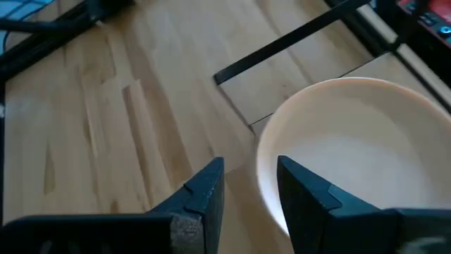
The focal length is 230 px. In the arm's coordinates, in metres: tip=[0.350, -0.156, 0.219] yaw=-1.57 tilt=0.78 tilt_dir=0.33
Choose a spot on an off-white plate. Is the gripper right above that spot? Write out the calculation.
Off-white plate: pixel (362, 130)
Spot straight below the gripper: (287, 198)
Offset right in the image ~ 0.092 m
Offset up in the image ~ 0.067 m
Image right, in the arm's axes = (cos(yaw), sin(yaw)) = (cos(-1.57), sin(-1.57)) = (0.001, -1.000)
Image up, in the arm's axes = (-sin(yaw), cos(yaw)) = (1.000, 0.001)
Move = offset right * image right + offset up * image up = 0.092 * (0.001, -1.000) + 0.067 * (1.000, 0.001) = (0.067, -0.092) m
Goal = tip + move = (0.350, -0.156) + (0.067, -0.092) = (0.417, -0.248) m
Distance to move = sqrt(0.067**2 + (-0.092)**2) = 0.114 m
Lined up (within 0.02 m)? 0.114 >= 0.02, so no
